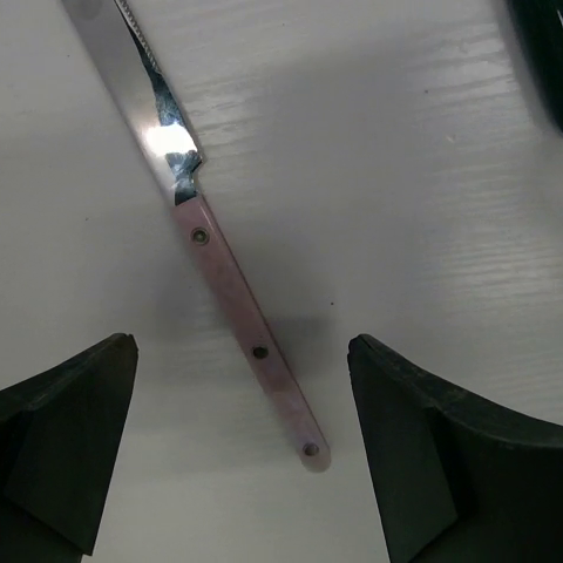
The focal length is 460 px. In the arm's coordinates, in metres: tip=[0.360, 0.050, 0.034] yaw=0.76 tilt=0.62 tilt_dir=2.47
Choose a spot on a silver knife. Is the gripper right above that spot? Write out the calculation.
Silver knife: at (107, 26)
Where the gripper would land: (246, 320)
Error right in the picture ≈ -0.041 m
Error up in the picture ≈ 0.095 m
Picture right, in the arm's axes = (cos(yaw), sin(yaw)) = (cos(0.76), sin(0.76)) = (0.725, 0.689)
Picture up, in the arm's axes = (-sin(yaw), cos(yaw)) = (-0.689, 0.725)
Move = error right × picture right + error up × picture up = -0.041 × (0.725, 0.689) + 0.095 × (-0.689, 0.725) = (-0.095, 0.041) m
New position = tip + move = (0.360, 0.050) + (-0.095, 0.041) = (0.265, 0.091) m
Length of the move = √((-0.095)² + 0.041²) = 0.103 m
Lined up (within 0.02 m)? 0.103 ≥ 0.02, so no
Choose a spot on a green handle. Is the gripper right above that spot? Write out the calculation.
Green handle: at (557, 40)
Where the gripper would land: (246, 320)
Error right in the picture ≈ 0.088 m
Error up in the picture ≈ 0.087 m
Picture right, in the arm's axes = (cos(yaw), sin(yaw)) = (cos(0.76), sin(0.76)) = (0.725, 0.689)
Picture up, in the arm's axes = (-sin(yaw), cos(yaw)) = (-0.689, 0.725)
Move = error right × picture right + error up × picture up = 0.088 × (0.725, 0.689) + 0.087 × (-0.689, 0.725) = (0.004, 0.124) m
New position = tip + move = (0.360, 0.050) + (0.004, 0.124) = (0.364, 0.174) m
Length of the move = √(0.004² + 0.124²) = 0.124 m
Lined up (within 0.02 m)? 0.124 ≥ 0.02, so no
